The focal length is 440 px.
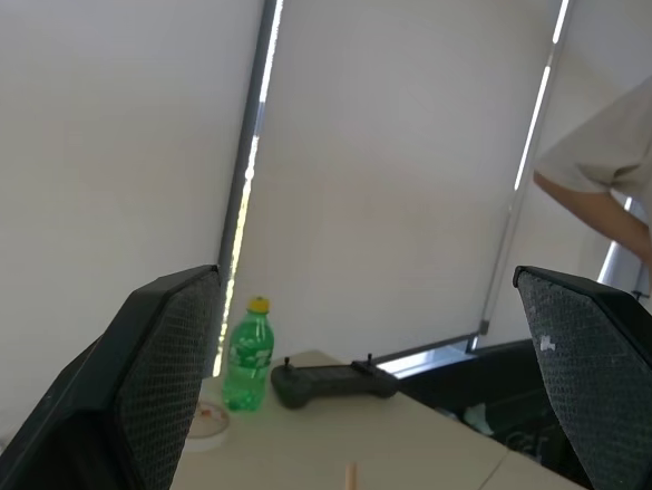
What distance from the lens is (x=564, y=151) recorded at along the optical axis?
88.1 centimetres

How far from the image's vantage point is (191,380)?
83 mm

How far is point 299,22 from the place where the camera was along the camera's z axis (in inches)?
35.80

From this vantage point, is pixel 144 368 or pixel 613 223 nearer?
pixel 144 368

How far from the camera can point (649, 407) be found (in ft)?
0.205

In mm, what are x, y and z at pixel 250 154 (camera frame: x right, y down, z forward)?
(-157, -186, 909)

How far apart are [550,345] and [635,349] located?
25 mm

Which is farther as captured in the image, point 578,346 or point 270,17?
point 270,17

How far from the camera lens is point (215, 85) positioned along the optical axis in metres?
0.812

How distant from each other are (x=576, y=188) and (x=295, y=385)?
666 mm

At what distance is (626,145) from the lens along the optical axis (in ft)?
2.764

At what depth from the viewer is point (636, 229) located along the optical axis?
833 millimetres

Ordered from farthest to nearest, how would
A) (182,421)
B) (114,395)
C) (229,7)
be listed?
(229,7), (182,421), (114,395)

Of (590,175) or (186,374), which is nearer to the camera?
(186,374)

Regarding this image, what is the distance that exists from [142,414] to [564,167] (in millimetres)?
972

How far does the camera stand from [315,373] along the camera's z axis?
73.4 centimetres

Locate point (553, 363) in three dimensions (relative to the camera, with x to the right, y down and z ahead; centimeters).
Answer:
(4.6, 2.4, 8.8)

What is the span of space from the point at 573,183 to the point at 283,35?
656mm

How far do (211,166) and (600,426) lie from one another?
83.2 cm

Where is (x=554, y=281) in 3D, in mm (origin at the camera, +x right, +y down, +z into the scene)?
(46, 7, 88)

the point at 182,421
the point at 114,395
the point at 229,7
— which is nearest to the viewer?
the point at 114,395

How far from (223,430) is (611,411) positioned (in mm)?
544

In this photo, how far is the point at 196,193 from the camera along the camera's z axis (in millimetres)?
835
